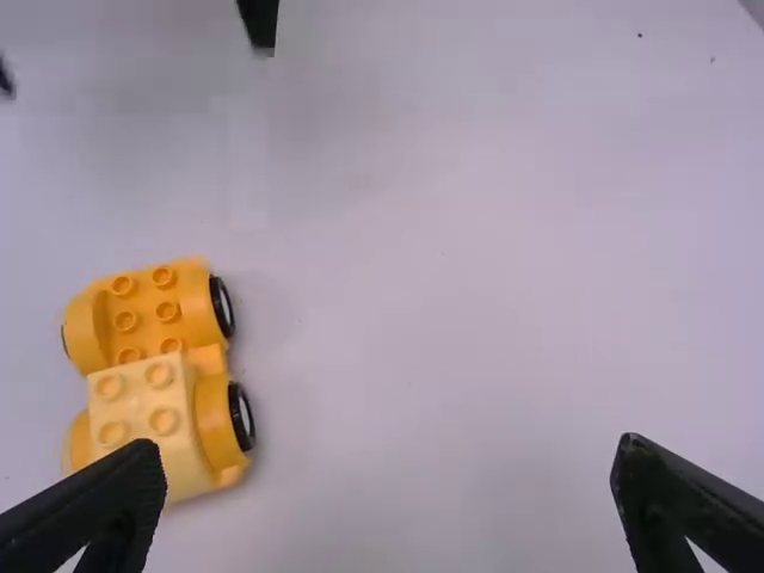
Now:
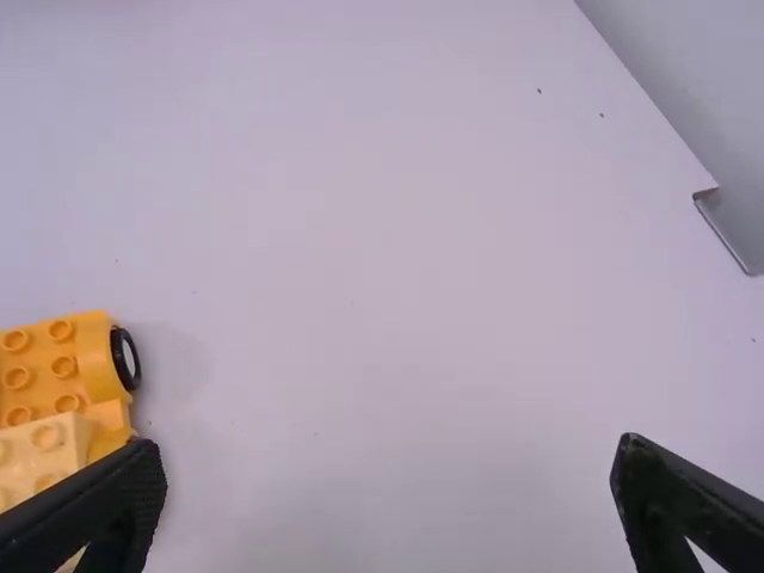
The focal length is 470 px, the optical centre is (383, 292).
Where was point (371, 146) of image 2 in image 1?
[459, 96]
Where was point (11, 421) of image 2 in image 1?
[122, 360]
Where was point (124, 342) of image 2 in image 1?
[221, 290]
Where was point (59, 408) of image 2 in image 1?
[164, 350]
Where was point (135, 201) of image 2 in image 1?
[224, 154]
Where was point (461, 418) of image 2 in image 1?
[557, 379]
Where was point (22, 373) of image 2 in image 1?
[129, 316]
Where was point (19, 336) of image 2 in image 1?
[126, 281]
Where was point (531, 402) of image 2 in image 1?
[633, 366]
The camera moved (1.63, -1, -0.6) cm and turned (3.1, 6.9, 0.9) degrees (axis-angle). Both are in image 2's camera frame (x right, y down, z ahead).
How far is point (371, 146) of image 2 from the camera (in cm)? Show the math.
Same point in image 1: (459, 96)
Lens distortion: small
Without the rotation = (459, 96) rotated by (-3.1, -6.9, -0.9) degrees = (398, 127)
Parallax in x = 398 - 371 = 27 px
Pixels from centre = 398 - 383 = 15 px
Depth = (focal length · move right - pixels from centre · move ahead) / parallax = (470 · 1.63 - 15 · (-0.6)) / 27 = (766.1 - (-9)) / 27 = 775.1 / 27 = 28.7 cm
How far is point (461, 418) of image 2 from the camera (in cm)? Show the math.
Same point in image 1: (557, 379)
Lens distortion: small
Without the rotation = (557, 379) rotated by (-3.1, -6.9, -0.9) degrees = (498, 400)
Parallax in x = 498 - 461 = 37 px
Pixels from centre = 498 - 383 = 115 px
Depth = (focal length · move right - pixels from centre · move ahead) / parallax = (470 · 1.63 - 115 · (-0.6)) / 37 = (766.1 - (-69)) / 37 = 835.1 / 37 = 22.6 cm
